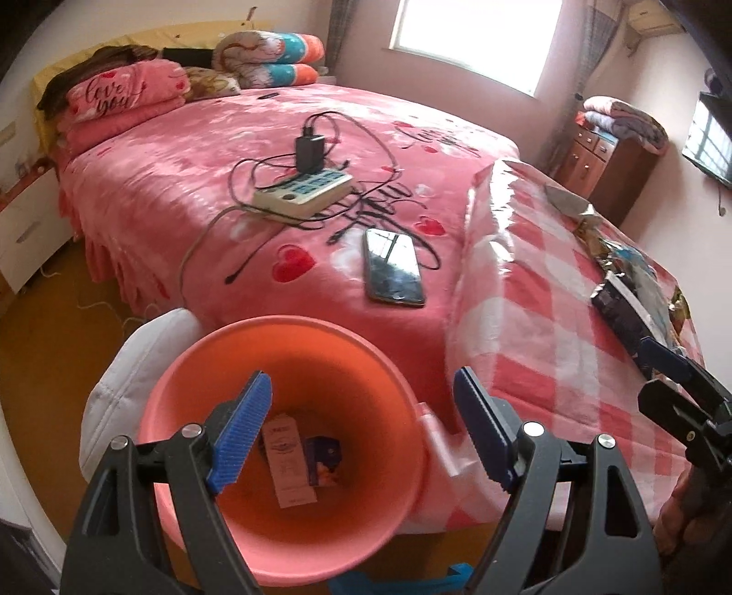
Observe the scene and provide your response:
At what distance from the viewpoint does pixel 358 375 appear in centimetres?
25.2

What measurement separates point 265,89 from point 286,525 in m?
1.734

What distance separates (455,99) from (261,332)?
270.6cm

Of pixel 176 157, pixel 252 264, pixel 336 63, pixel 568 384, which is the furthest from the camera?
pixel 336 63

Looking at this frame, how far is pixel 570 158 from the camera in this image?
152.5 centimetres

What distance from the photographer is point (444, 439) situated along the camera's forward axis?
16.4 cm

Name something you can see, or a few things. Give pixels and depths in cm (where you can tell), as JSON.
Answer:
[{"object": "pink bin", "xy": [182, 412], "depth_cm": 17.7}, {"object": "pale carton", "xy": [287, 462], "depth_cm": 32.0}, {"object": "white cushion", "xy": [123, 380]}, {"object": "small dark blue wrapper", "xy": [322, 458], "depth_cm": 33.2}]

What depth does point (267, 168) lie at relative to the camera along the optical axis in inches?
19.55

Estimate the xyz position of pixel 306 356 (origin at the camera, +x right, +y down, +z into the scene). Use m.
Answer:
(-0.053, 0.055, 0.259)

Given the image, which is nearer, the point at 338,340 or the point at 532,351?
the point at 532,351

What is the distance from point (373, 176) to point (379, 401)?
435 millimetres

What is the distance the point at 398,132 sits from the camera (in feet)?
2.531

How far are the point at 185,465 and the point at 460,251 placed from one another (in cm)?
41.5

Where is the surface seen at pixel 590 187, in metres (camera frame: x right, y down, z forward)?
(1.354, -0.661, 1.153)

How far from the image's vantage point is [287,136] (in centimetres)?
64.1

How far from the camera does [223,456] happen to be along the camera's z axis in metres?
0.065

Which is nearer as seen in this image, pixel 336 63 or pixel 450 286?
pixel 450 286

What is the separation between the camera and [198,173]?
1.477 ft
